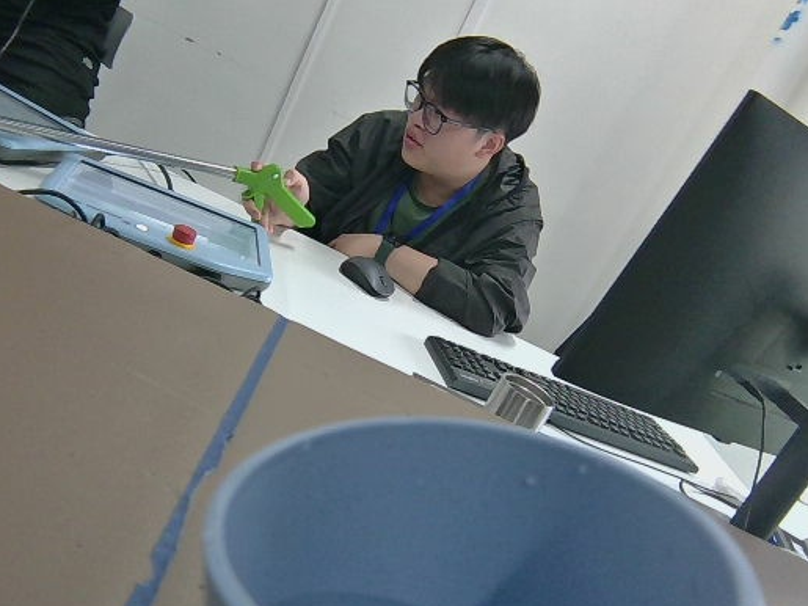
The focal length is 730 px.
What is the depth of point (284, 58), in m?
2.396
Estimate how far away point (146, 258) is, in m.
0.628
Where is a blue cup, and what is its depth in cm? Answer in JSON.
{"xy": [396, 559], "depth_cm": 17.0}
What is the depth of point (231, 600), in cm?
10.7
